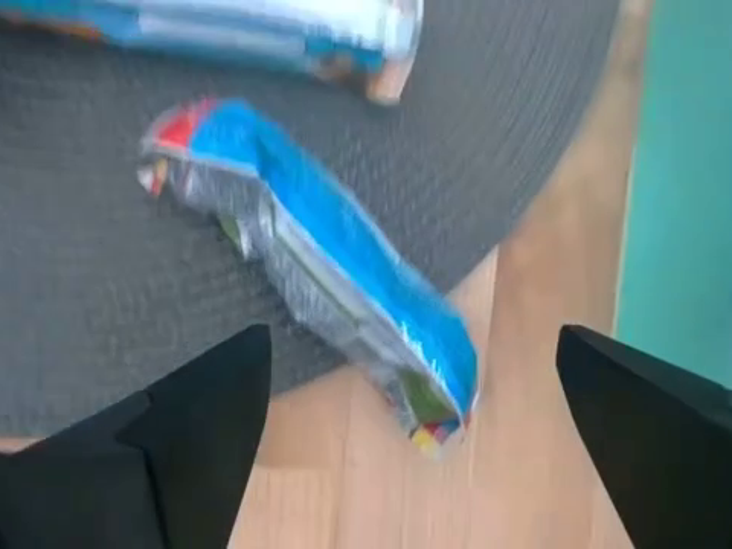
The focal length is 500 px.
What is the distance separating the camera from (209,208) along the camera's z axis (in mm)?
138

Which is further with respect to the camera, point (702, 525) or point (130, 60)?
point (130, 60)

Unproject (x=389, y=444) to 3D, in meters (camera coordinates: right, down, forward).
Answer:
(0.008, 0.058, 0.168)

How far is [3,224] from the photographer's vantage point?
0.141m

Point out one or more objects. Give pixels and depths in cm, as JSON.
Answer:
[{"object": "blue bar", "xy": [317, 250], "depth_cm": 13.3}]

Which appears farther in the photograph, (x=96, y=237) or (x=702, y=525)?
(x=96, y=237)

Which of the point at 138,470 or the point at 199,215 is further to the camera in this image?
the point at 199,215

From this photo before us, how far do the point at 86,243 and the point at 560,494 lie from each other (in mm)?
183

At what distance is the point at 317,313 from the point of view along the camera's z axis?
0.145m

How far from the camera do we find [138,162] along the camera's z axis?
0.484 ft

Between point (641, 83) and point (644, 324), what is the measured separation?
0.293 feet

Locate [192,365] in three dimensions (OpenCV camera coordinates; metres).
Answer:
(-0.029, 0.015, 0.082)

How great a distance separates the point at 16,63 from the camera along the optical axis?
0.460 feet

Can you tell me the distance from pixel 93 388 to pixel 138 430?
101 mm

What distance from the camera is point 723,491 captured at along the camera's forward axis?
63mm

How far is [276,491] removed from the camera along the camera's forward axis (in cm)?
16.1

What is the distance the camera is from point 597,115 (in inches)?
7.06

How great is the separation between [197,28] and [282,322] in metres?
0.090
